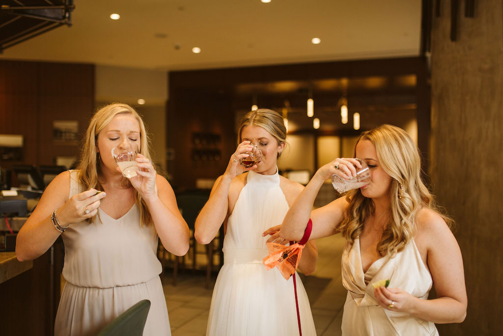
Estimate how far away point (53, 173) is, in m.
4.566
